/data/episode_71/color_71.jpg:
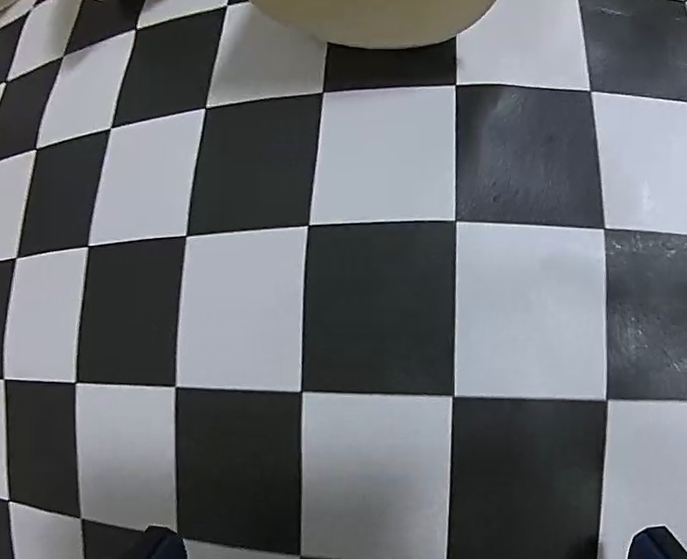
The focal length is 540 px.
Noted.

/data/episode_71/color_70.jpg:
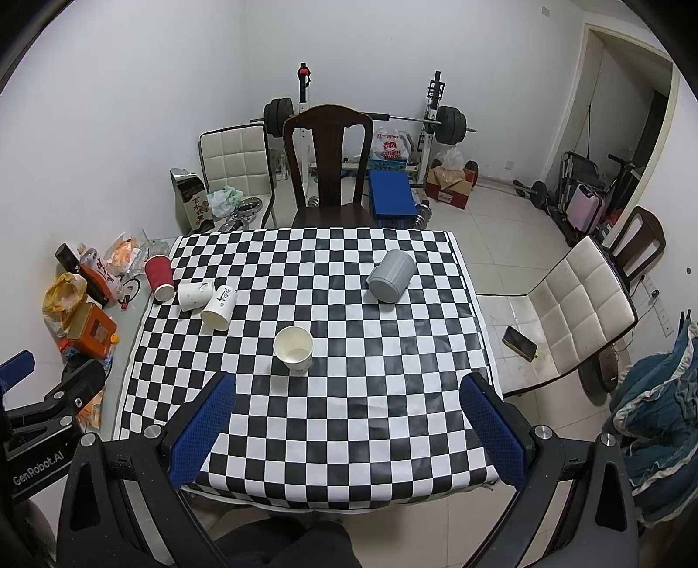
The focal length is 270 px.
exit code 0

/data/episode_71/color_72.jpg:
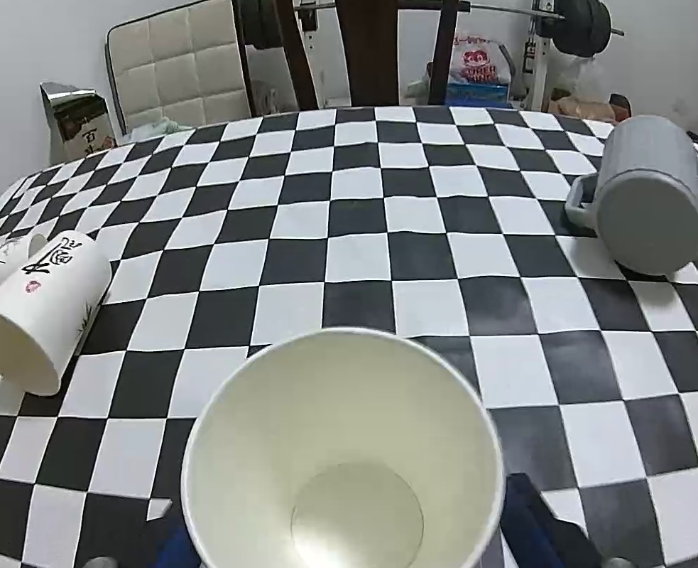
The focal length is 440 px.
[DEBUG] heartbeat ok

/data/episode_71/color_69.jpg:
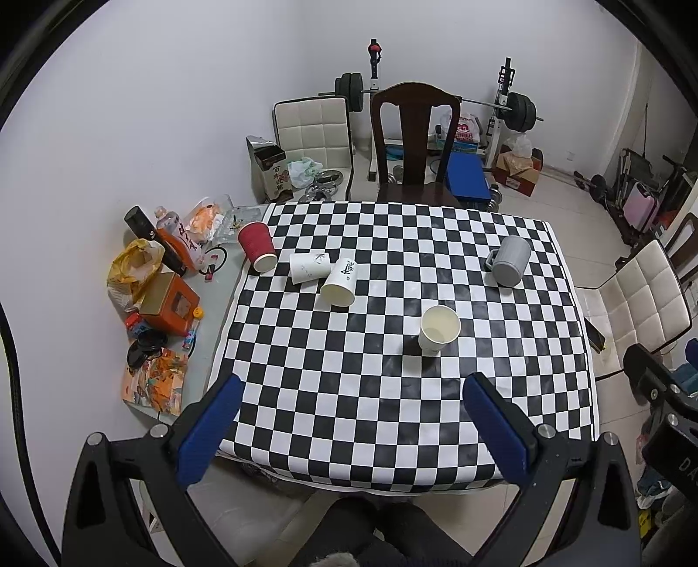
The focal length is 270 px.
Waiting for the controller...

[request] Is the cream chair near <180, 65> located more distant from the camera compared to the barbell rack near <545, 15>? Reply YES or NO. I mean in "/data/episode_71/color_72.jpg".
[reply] NO.
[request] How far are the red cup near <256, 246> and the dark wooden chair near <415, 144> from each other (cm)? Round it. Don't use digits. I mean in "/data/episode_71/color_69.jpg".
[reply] Ninety-nine centimetres.
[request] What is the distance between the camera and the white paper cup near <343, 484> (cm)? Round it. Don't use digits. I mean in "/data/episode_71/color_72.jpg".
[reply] Seventeen centimetres.
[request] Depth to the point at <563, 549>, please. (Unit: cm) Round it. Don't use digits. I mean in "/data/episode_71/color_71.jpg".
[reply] Twelve centimetres.
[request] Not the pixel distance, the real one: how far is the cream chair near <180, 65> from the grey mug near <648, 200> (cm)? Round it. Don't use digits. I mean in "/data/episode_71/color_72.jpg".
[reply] One hundred twenty-five centimetres.
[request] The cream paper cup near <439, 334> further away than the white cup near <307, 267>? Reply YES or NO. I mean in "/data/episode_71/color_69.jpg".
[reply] NO.
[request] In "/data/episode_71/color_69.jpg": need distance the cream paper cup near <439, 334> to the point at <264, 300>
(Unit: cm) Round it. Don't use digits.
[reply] Forty-one centimetres.
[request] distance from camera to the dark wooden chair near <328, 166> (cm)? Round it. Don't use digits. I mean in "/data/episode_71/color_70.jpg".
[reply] One hundred twenty-six centimetres.
